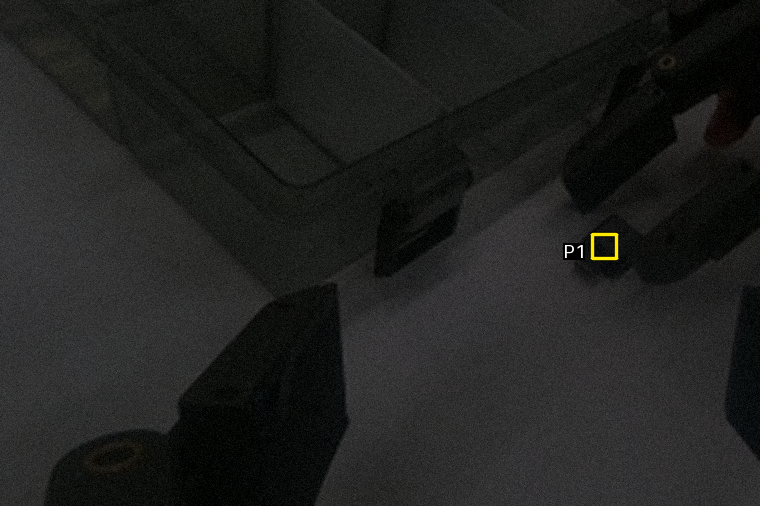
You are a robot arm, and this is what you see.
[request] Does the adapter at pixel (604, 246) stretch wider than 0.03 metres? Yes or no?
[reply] no
